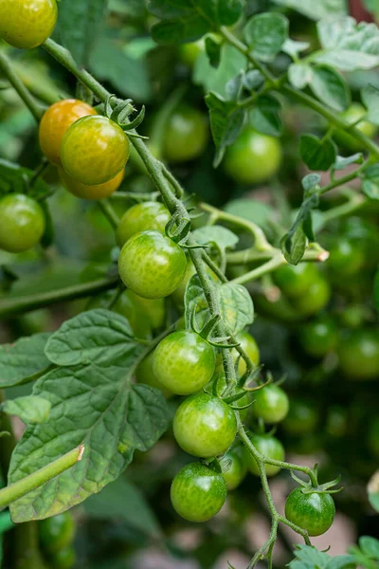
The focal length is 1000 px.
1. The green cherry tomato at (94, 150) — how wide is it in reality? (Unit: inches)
0.9 inches
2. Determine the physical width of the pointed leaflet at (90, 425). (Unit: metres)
0.045 metres
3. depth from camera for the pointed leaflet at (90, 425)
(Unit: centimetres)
37.7 centimetres
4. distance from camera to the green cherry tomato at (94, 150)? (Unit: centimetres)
32.8 centimetres
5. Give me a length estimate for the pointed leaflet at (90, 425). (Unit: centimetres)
7.9 centimetres
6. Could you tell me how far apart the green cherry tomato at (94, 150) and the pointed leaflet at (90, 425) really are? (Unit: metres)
0.108 metres
